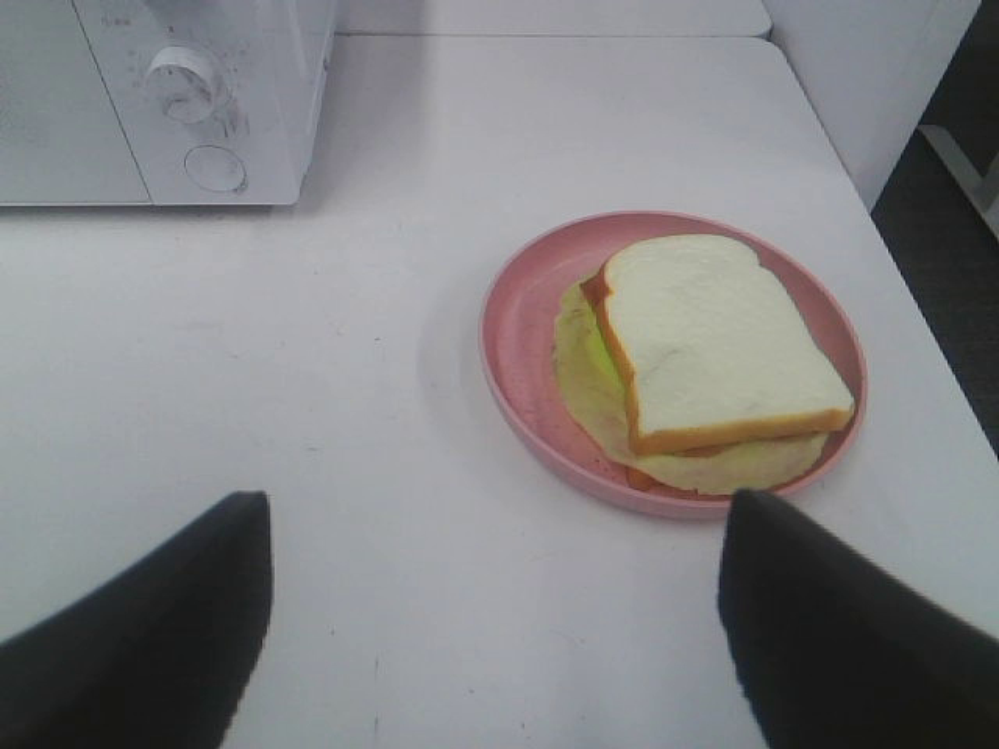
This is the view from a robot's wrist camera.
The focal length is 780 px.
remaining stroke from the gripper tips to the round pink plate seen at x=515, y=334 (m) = 0.33
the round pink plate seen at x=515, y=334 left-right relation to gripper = right
